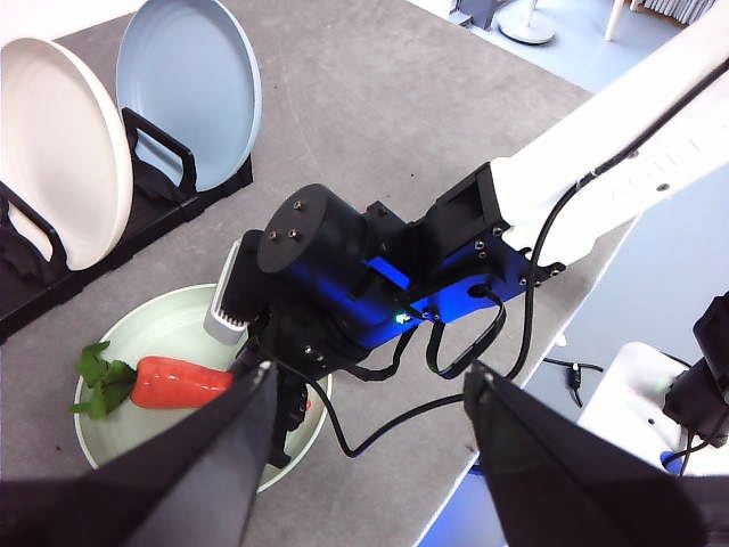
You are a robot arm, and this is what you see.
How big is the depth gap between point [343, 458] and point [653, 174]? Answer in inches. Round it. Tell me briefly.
Looks like 7 inches.

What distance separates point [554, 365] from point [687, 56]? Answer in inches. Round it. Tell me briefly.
Around 50 inches.

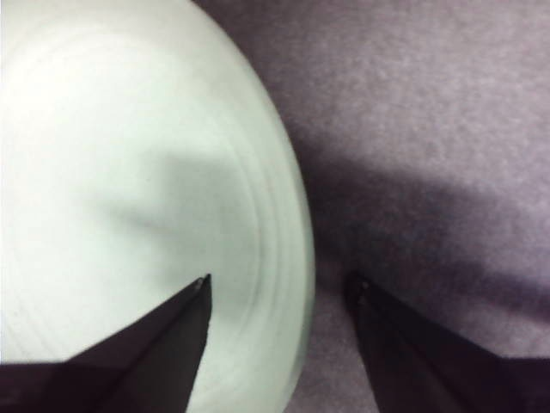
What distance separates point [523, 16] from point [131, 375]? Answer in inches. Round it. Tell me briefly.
Around 5 inches.

